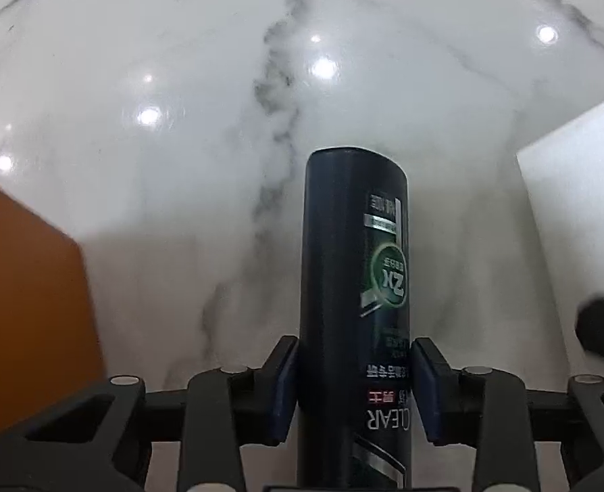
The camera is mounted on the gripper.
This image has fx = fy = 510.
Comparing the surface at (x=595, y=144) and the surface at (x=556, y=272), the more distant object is the surface at (x=556, y=272).
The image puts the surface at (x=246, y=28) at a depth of 22 cm.
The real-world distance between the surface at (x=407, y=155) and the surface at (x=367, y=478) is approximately 12 cm.
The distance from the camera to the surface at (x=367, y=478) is 12 cm.
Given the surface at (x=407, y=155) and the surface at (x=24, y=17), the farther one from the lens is the surface at (x=24, y=17).
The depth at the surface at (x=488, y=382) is 9 cm.
